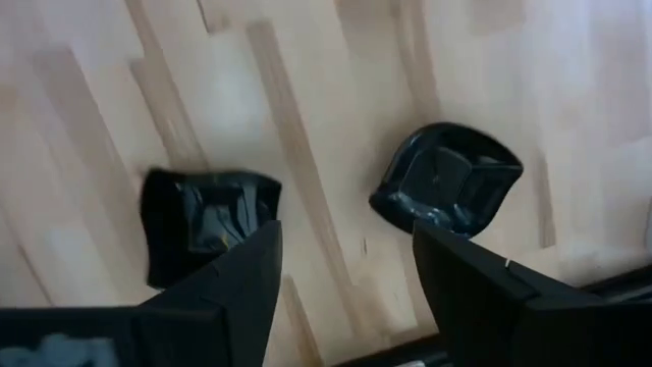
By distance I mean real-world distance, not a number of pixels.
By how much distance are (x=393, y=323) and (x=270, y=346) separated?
0.343 ft

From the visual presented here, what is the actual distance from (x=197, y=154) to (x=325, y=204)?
10.0 cm

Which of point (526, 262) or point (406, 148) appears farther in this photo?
point (526, 262)

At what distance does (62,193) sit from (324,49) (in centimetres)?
21.2

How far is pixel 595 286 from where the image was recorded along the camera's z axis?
0.280 meters

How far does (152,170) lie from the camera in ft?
0.771

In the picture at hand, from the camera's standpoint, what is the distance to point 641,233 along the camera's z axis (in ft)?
0.914

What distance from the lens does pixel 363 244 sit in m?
0.261

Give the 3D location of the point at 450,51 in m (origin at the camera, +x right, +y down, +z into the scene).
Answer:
(0.091, -0.093, 0.235)

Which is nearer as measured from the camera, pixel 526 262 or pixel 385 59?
pixel 385 59

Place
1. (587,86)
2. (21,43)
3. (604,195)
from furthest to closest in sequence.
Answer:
(604,195) > (587,86) > (21,43)

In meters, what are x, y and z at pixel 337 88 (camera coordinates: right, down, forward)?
(0.010, -0.066, 0.234)

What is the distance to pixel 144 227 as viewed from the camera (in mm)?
241

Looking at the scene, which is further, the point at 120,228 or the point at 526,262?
the point at 526,262

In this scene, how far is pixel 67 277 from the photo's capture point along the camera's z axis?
0.246 metres

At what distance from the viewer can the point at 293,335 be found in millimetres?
273

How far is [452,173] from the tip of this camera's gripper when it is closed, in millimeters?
147

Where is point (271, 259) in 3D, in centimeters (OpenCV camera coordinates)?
(-1.4, 2.1, 8.8)

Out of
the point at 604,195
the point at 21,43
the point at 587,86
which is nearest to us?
the point at 21,43

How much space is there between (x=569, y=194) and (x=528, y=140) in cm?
6.1

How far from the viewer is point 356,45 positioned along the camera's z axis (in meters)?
0.229

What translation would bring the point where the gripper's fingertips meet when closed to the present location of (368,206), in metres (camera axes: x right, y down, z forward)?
(0.023, 0.001, 0.146)

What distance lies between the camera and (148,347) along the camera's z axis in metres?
0.037

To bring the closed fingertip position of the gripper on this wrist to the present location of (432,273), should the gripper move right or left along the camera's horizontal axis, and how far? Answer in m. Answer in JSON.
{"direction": "right", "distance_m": 0.020}

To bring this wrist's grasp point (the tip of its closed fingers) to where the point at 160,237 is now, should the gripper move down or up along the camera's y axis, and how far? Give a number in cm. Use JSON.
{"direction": "down", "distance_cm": 2.3}

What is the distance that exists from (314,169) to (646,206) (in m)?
0.280

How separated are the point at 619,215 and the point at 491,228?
112mm
